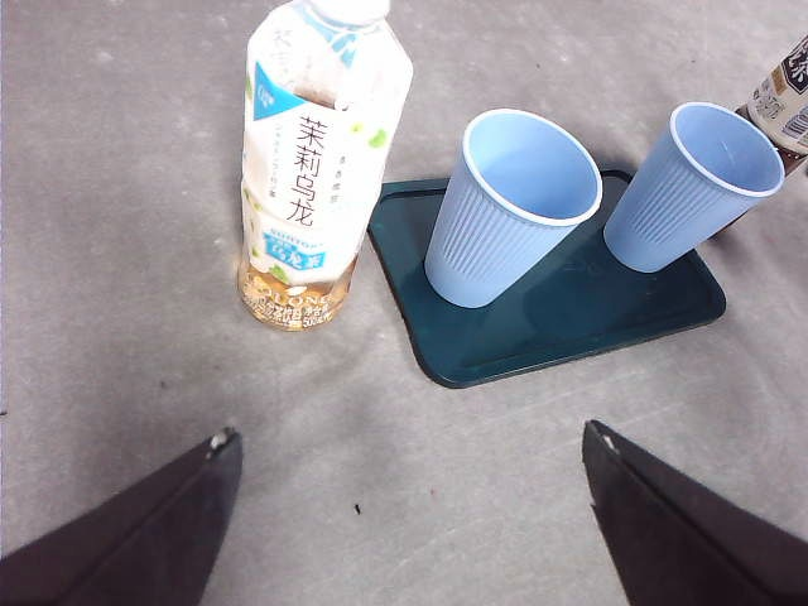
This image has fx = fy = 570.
[INFO] gripper-frame vertical shift to the pale bottle @ <314, 163>: 4.3 cm up
[INFO] tool tip to the pale bottle @ <314, 163> along axis: 13.3 cm
